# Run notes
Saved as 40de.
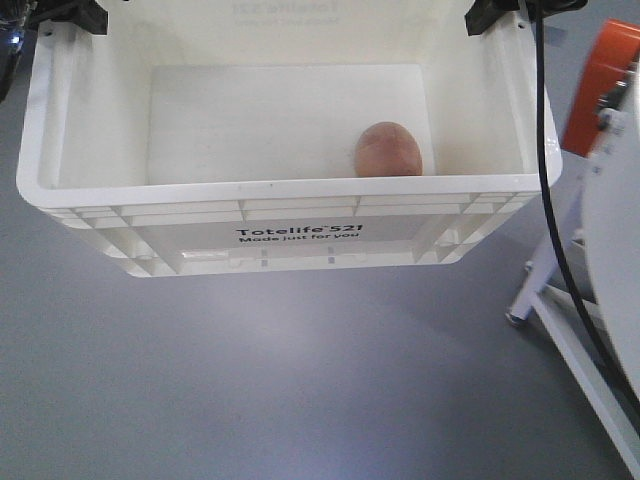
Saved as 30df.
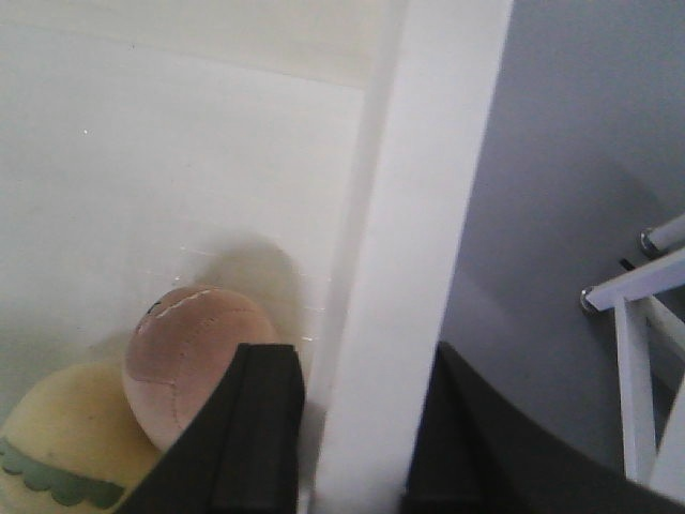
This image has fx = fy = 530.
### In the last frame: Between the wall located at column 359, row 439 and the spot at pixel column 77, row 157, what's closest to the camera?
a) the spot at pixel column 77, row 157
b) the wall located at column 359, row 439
b)

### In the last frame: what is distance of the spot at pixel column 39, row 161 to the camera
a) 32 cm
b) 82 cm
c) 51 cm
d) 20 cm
a)

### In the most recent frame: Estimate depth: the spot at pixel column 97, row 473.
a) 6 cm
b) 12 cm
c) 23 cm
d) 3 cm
c)

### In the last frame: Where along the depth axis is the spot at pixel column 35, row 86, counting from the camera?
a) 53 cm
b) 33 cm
b)

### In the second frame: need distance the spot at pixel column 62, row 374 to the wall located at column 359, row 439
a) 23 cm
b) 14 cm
a)

